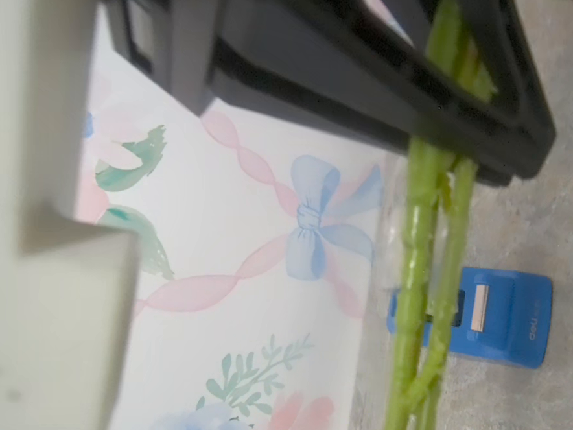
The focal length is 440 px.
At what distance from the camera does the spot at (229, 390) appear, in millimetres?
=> About 470 mm.
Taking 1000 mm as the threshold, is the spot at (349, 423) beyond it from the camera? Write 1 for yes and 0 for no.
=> 0
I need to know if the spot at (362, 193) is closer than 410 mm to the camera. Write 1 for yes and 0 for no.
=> 0
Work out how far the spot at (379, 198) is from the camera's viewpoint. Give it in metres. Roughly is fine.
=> About 0.55 m.
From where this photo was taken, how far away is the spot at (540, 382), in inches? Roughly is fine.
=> About 9 in.
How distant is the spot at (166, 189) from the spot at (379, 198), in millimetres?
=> About 249 mm.
